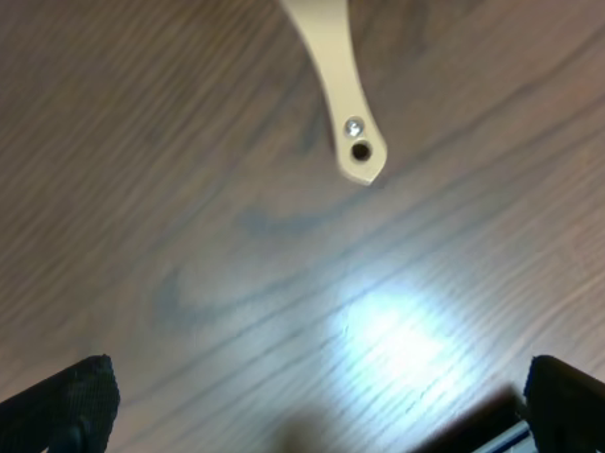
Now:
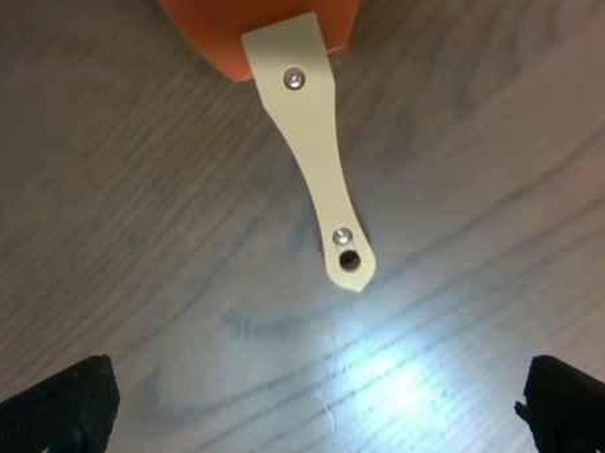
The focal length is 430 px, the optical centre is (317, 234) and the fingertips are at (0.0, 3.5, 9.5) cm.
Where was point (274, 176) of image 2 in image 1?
[288, 70]
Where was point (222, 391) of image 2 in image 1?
[238, 290]
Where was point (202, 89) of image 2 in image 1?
out of view
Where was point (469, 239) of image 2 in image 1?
[478, 135]
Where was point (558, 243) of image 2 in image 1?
[565, 139]
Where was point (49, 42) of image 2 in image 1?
out of view
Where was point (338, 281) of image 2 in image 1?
[349, 174]
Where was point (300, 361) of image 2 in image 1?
[313, 259]
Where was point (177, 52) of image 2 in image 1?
out of view
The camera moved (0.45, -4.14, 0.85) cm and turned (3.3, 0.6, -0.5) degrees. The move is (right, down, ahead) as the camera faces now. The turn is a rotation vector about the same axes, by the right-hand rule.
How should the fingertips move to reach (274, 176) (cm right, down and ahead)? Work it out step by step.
Match in image 1: (288, 70)
Lens distortion: small
With the camera's turn undone = (288, 70) rotated by (-3.3, -0.6, 0.5) degrees = (285, 97)
Disparity in y = 97 - 176 = -79 px
Pixels from centre = 97 - 234 = -137 px
Depth = (focal length × move down - pixels from centre × move ahead) / disparity = (430 × (-4.14) - (-137) × 0.85) / (-79) = (-1780.2 - (-116.45)) / (-79) = -1663.75 / (-79) = 21.1 cm
Right of the camera = (x - centre x) × depth / focal length = (274 - 317) × 21.1 / 430 = -2.1 cm
Down from the camera = (y - centre y) × depth / focal length = (176 - 234) × 21.1 / 430 = -2.8 cm
Offset = (right, down, depth) - fingertips = (-2.1, -2.8, 21.1) - (0.0, 3.5, 9.5) = (-2.1, -6.3, 11.6) cm
Is that point where the fingertips would close? no
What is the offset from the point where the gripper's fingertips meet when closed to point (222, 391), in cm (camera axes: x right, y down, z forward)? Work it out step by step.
Match in image 1: (238, 290)
Lens distortion: small
With the camera's turn undone = (238, 290) rotated by (-3.3, -0.6, 0.5) degrees = (232, 315)
Disparity in y = 315 - 391 = -76 px
Pixels from centre = 315 - 234 = 81 px
Depth = (focal length × move down - pixels from centre × move ahead) / disparity = (430 × (-4.14) - 81 × 0.85) / (-76) = (-1780.2 - 68.85) / (-76) = -1849.05 / (-76) = 24.3 cm
Right of the camera = (x - centre x) × depth / focal length = (222 - 317) × 24.3 / 430 = -5.4 cm
Down from the camera = (y - centre y) × depth / focal length = (391 - 234) × 24.3 / 430 = 8.9 cm
Offset = (right, down, depth) - fingertips = (-5.4, 8.9, 24.3) - (0.0, 3.5, 9.5) = (-5.4, 5.4, 14.8) cm
Is that point where the fingertips would close? no
